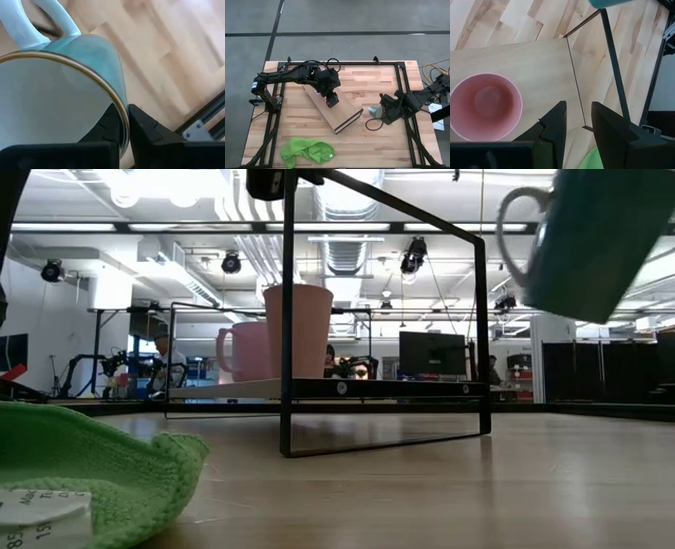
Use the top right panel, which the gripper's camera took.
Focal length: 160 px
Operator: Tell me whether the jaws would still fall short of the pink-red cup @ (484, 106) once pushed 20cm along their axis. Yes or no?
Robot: No.
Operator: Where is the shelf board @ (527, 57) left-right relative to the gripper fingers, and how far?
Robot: Left 8.3cm.
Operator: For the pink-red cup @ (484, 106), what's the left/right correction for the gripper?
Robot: Left 15.1cm.
